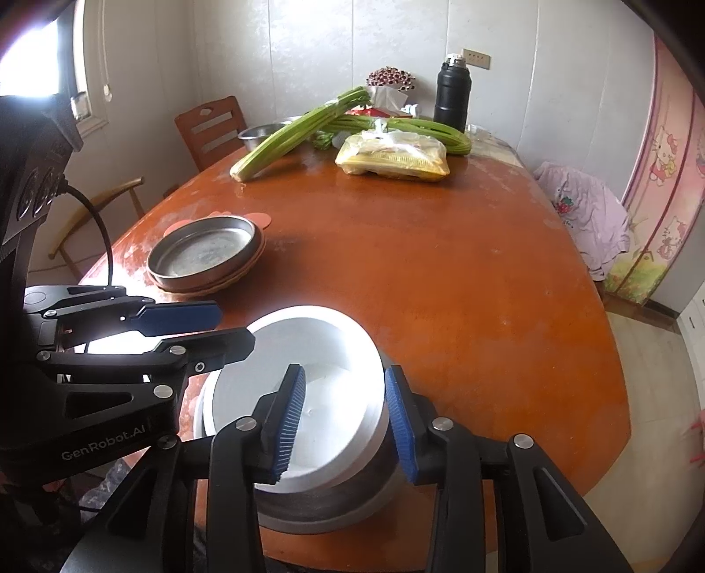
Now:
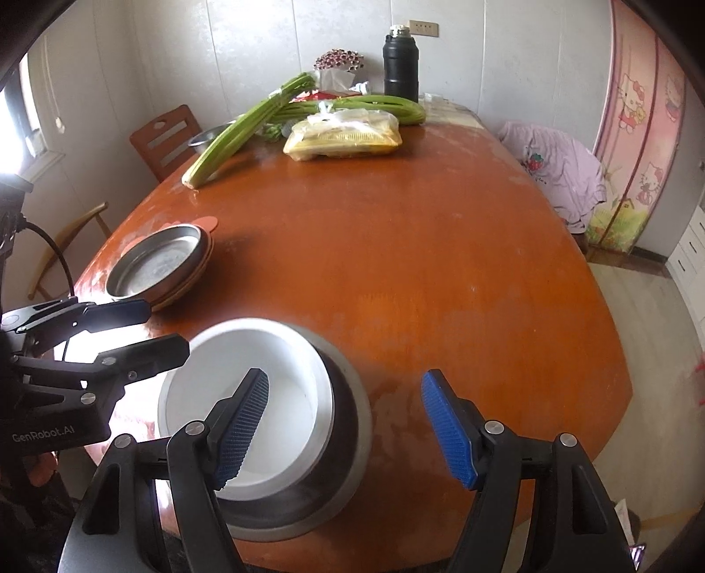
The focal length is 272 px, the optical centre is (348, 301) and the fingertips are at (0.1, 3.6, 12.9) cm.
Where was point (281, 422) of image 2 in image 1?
[320, 420]
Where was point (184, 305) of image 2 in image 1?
[229, 295]
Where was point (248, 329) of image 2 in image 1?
[306, 318]
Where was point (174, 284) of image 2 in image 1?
[223, 274]
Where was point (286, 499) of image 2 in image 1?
[321, 495]
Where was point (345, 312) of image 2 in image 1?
[391, 326]
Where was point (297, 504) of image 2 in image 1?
[332, 500]
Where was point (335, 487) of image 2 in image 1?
[374, 487]
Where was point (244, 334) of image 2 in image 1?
[299, 324]
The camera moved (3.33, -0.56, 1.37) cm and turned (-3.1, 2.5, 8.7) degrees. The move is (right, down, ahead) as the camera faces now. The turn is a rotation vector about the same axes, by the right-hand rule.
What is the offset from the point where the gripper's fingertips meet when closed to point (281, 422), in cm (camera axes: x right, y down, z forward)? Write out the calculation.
Match in image 1: (320, 420)
Lens distortion: too large to triangulate
Estimated depth ≈ 17.4 cm
Right of the camera ≈ -4.6 cm
Down from the camera ≈ 8.5 cm
Offset = (right, down, depth) - fingertips = (-4.6, 8.5, 17.4) - (0.1, 3.6, 12.9) = (-4.7, 4.9, 4.5) cm
Would the fingertips close on that exact spot? no
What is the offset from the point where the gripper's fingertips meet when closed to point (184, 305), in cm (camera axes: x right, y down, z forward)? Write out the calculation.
Match in image 1: (229, 295)
Lens distortion: too large to triangulate
Estimated depth ≈ 26.1 cm
Right of the camera ≈ -18.0 cm
Down from the camera ≈ 0.4 cm
Offset = (right, down, depth) - fingertips = (-18.0, 0.4, 26.1) - (0.1, 3.6, 12.9) = (-18.1, -3.2, 13.2) cm
Would the fingertips close on that exact spot? no
